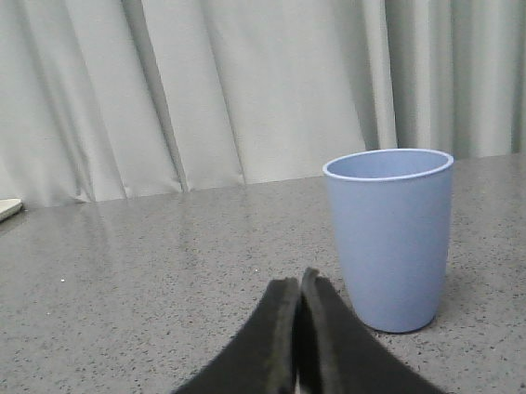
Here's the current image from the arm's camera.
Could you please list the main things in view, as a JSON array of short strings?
["blue cup", "white curtain", "speckled grey surface", "dark gripper fingers", "pale flat object at the left edge"]
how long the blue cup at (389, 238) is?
122 millimeters
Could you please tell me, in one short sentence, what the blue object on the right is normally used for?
It is normally used for holding drinks.
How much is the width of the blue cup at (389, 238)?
68 millimeters
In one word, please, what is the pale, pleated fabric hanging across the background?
Curtain
